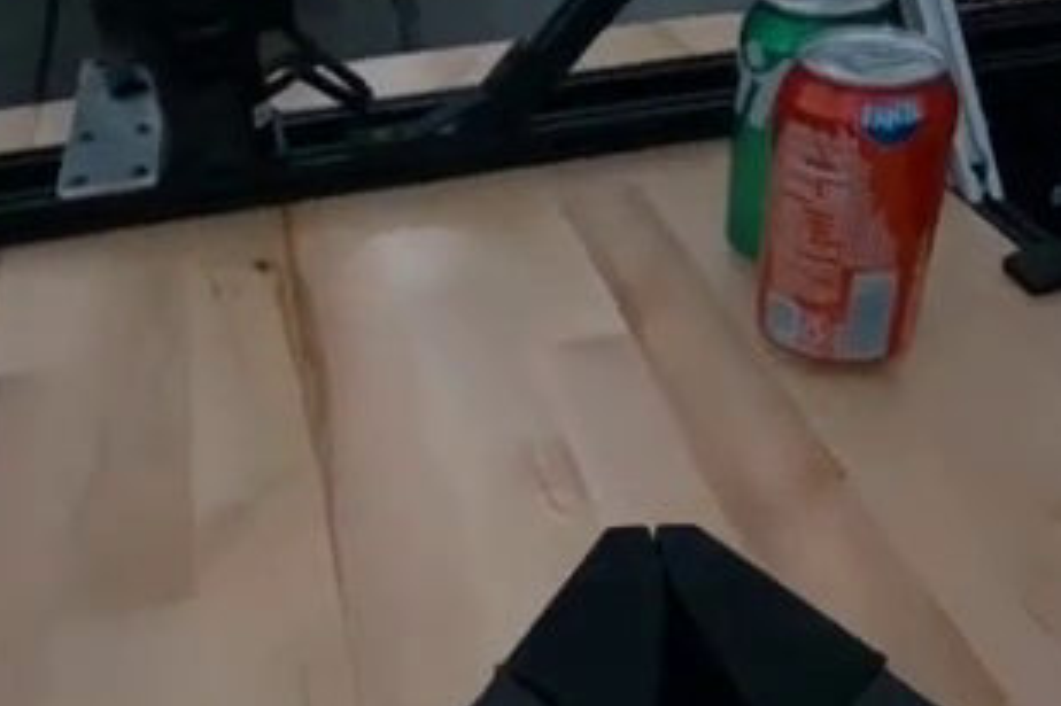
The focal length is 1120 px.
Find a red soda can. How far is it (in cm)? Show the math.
Pixel: (869, 94)
Edge pixels: (831, 358), (878, 27)
Span in pixels = √((878 - 831)² + (358 - 27)²) = 334 px
Real span ≈ 12.6 cm
Depth = focal length · real span / span in pixels = 1120 · 12.6 / 334 = 42.3 cm
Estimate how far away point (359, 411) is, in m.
0.447
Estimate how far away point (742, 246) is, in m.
0.524
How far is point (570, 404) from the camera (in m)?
0.446
